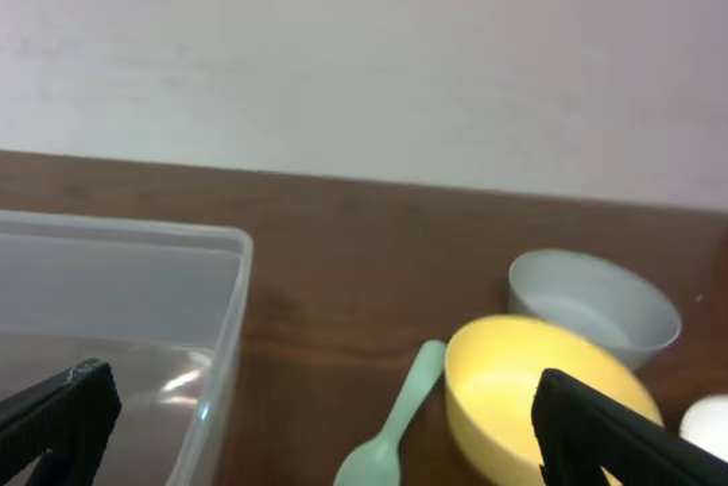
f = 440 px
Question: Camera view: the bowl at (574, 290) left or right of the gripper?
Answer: right

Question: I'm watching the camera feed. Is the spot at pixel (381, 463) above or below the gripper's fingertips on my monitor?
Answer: below

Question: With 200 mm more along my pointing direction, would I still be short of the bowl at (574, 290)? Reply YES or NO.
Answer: YES

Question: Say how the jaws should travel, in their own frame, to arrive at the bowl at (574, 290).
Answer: right by 229 mm, down by 132 mm, forward by 267 mm

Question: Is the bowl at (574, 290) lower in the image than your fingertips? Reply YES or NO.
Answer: NO

